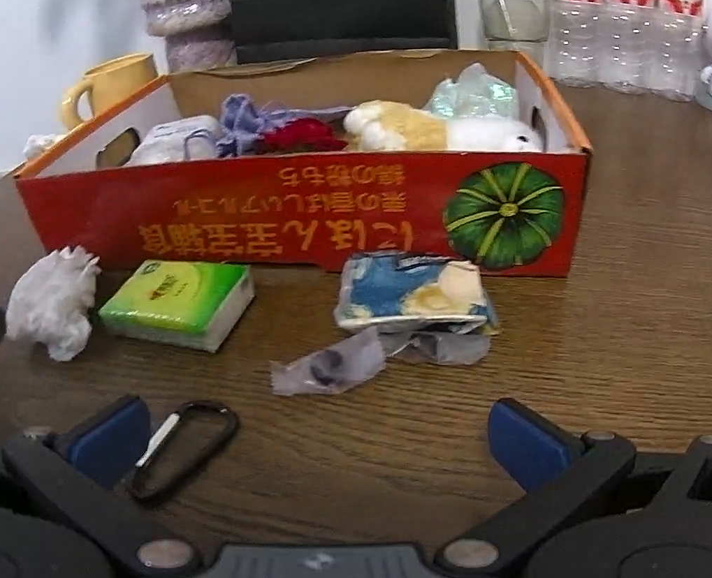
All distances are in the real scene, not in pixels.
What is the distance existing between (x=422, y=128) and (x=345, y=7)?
0.309 metres

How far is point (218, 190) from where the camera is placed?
0.256 meters

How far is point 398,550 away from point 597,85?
0.642m

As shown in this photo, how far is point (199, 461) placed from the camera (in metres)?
0.187

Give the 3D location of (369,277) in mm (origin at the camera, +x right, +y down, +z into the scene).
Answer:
(6, -5, 250)

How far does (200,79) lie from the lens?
0.450m

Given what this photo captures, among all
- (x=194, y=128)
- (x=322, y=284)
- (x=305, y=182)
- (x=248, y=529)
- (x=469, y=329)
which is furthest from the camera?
(x=194, y=128)

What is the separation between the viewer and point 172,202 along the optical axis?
10.42 inches

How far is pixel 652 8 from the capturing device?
0.460 meters

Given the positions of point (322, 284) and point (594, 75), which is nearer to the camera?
point (322, 284)

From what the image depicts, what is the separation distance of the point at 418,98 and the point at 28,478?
0.429 m

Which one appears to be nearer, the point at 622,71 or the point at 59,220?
the point at 59,220

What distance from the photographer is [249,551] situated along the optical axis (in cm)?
5.6

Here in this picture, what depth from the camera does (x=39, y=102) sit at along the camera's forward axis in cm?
85.8

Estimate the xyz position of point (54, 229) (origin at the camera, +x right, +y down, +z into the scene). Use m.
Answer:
(-0.193, -0.038, 0.293)

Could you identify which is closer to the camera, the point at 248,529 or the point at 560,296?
the point at 248,529

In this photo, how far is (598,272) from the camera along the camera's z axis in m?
0.265

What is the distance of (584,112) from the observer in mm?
478

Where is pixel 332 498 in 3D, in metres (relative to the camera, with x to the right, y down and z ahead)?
(-0.008, 0.075, 0.175)

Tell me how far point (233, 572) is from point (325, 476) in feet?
0.444

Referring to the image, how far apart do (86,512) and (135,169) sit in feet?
0.754

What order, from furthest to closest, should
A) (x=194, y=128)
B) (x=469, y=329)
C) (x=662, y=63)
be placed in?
(x=662, y=63) → (x=194, y=128) → (x=469, y=329)

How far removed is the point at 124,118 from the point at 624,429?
41.2 cm
